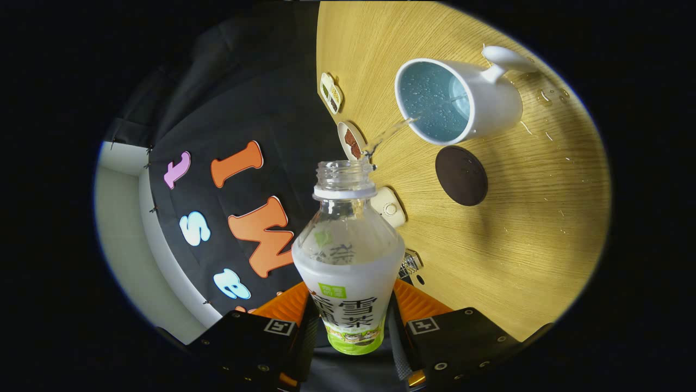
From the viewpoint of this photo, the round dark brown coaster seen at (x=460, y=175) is 21.4 cm away.
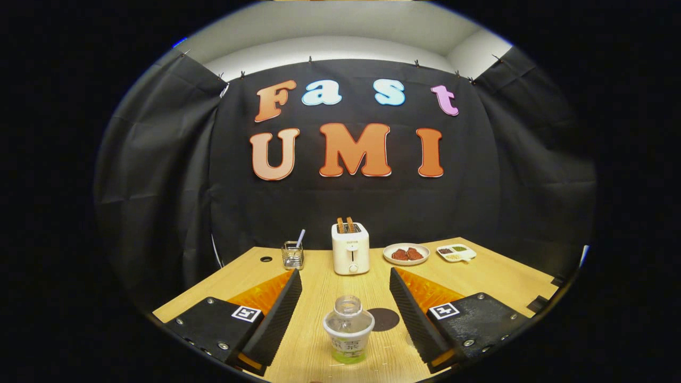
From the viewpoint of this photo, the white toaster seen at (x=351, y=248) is 49.2 cm away.
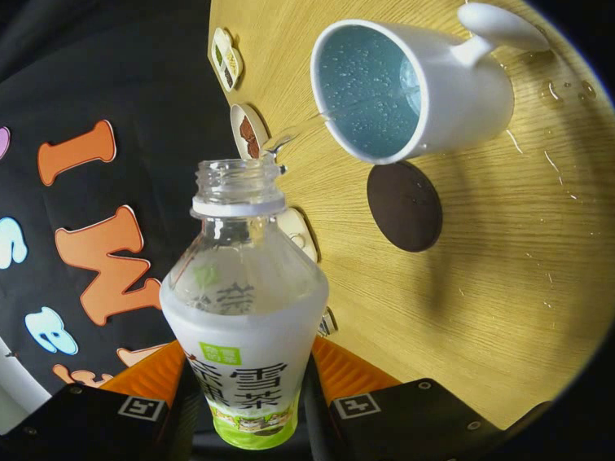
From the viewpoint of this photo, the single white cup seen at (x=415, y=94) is 14.7 cm away.
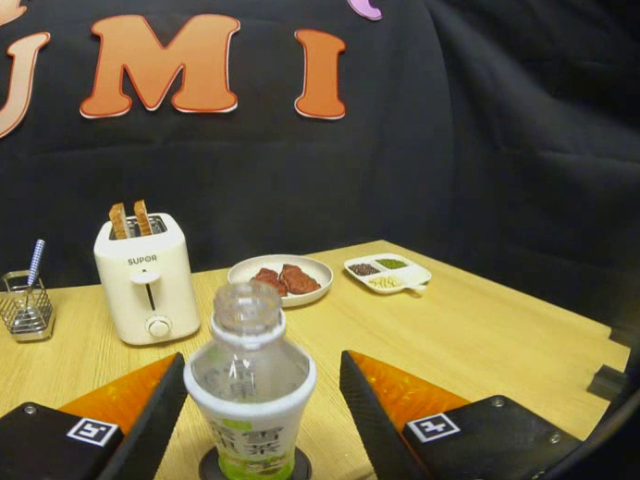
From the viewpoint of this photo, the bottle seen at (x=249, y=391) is 9.7 cm away.
